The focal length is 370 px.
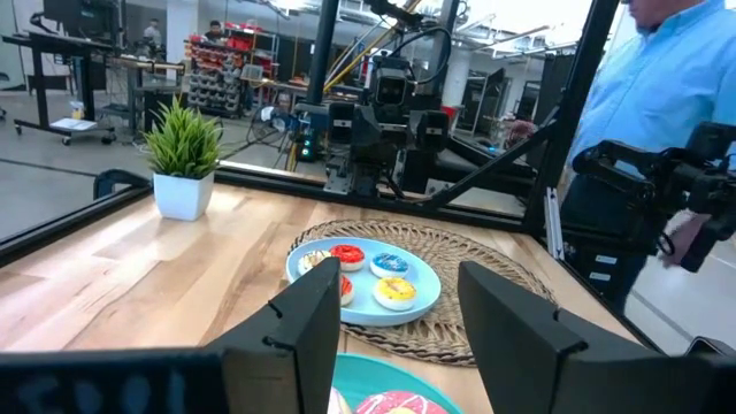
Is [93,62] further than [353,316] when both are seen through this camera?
Yes

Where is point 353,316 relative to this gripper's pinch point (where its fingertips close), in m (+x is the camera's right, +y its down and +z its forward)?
(-0.027, 0.079, 0.244)

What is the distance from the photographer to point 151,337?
28.9 cm

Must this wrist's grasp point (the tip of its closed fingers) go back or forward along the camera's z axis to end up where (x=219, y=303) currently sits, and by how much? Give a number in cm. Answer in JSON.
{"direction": "forward", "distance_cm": 22.5}

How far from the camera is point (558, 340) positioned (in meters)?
0.06

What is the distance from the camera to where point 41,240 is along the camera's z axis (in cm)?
38.6

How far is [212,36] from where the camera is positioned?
3639 millimetres

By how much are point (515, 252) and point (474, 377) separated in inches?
12.62

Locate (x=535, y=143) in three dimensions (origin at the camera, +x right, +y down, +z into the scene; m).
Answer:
(0.310, -0.132, 0.700)

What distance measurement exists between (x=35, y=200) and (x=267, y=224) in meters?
2.11

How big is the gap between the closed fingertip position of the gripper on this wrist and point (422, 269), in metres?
0.35

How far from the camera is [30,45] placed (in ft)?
9.66

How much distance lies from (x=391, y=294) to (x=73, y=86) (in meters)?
3.87

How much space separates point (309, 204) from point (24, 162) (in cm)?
266.1

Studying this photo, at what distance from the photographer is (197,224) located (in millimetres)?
460

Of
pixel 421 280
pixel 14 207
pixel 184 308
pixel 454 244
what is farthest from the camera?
pixel 14 207

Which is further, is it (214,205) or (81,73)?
(81,73)

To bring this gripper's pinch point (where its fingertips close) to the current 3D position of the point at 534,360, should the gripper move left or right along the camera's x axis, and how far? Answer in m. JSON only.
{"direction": "right", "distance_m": 0.020}

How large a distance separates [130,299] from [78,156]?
2.87m

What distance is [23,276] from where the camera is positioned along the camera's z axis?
1.058ft

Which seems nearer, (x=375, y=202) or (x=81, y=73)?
(x=375, y=202)

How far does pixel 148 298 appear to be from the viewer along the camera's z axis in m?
0.32

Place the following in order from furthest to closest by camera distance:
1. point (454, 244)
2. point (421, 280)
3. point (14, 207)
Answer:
point (14, 207), point (454, 244), point (421, 280)

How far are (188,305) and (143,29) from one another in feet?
14.15

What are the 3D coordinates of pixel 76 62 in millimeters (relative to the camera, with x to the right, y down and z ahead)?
(-2439, -1248, 3052)

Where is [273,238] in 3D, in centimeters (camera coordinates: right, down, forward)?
(-12.2, 3.2, 46.4)

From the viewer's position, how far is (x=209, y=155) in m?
0.54
